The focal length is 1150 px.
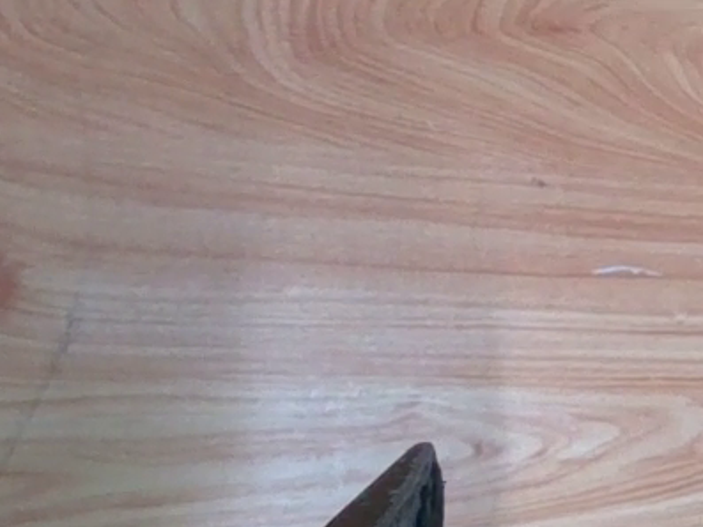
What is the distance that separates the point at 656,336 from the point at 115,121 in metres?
0.124

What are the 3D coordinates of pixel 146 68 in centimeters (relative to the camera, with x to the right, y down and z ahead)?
(-3.5, -3.5, 22.0)

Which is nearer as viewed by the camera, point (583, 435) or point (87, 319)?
point (87, 319)

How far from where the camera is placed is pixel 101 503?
21.0 centimetres

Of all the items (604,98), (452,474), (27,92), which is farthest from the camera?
(604,98)

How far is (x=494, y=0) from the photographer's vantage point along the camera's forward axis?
24.7 cm

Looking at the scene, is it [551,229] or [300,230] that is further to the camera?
[551,229]

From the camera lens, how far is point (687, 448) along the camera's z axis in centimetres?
25.8

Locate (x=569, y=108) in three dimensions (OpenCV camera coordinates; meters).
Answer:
(0.048, -0.034, 0.252)

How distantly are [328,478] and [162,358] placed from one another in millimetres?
39

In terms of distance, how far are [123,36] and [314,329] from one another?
6.3 centimetres

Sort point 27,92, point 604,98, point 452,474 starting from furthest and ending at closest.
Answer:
point 604,98 → point 452,474 → point 27,92

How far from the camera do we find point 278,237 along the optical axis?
0.740ft

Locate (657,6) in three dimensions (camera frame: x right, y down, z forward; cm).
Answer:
(7.2, -6.0, 26.3)

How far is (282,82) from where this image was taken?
22.9 centimetres

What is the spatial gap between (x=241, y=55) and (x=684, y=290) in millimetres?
112

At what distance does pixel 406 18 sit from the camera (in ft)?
0.785

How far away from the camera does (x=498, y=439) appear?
0.786ft

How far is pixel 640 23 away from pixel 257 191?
0.327 ft

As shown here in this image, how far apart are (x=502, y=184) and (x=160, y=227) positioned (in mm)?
71

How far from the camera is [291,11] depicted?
0.230 metres

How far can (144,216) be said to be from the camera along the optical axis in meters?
0.217
